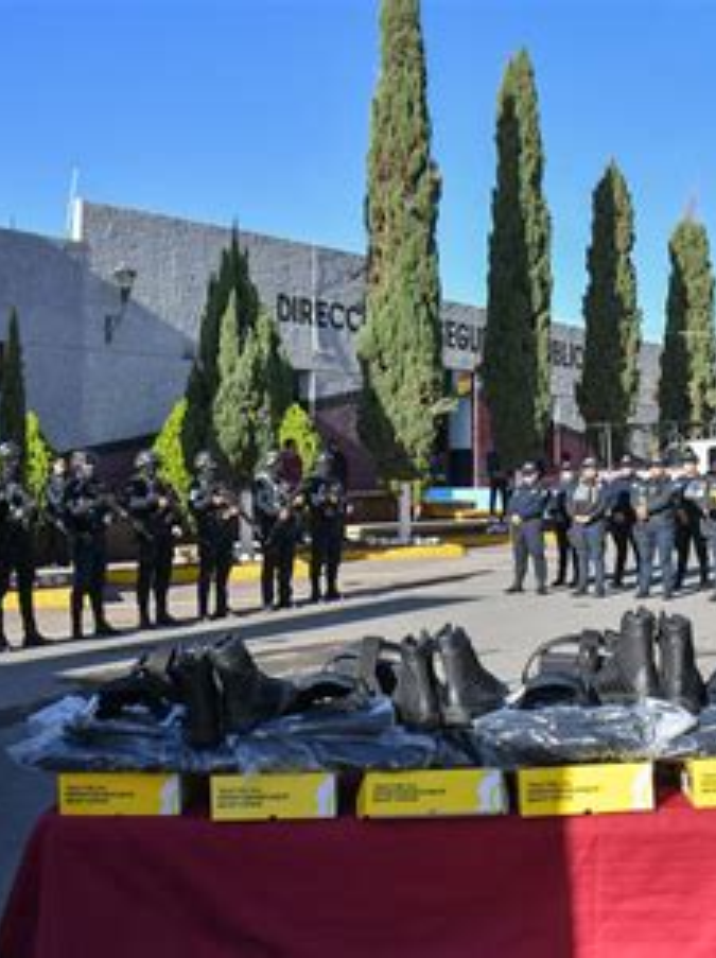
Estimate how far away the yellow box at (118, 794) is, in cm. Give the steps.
Opposite edges: (56, 794), (182, 794)
Physical span ≈ 37.2 cm
Apparent span = 182 - 56 = 126 px
Focal length ≈ 1210 px
Depth = focal length * physical span / apparent span = 1210 * 37.2 / 126 = 357.2 cm
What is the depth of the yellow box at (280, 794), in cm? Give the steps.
Opposite edges: (209, 799), (337, 795)
Physical span ≈ 38.0 cm
Apparent span = sqrt((337 - 209)^2 + (799 - 795)^2) = 128 px
Depth = focal length * physical span / apparent span = 1210 * 38.0 / 128 = 359.2 cm
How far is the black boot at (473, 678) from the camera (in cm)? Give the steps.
Opposite edges: (460, 626), (460, 725)
Physical span ≈ 32.6 cm
Apparent span = 725 - 626 = 99 px
Depth = focal length * physical span / apparent span = 1210 * 32.6 / 99 = 398.4 cm
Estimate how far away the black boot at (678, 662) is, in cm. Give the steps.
Opposite edges: (670, 613), (691, 711)
Physical span ≈ 33.2 cm
Apparent span = sqrt((691 - 670)^2 + (711 - 613)^2) = 100 px
Depth = focal length * physical span / apparent span = 1210 * 33.2 / 100 = 401.7 cm
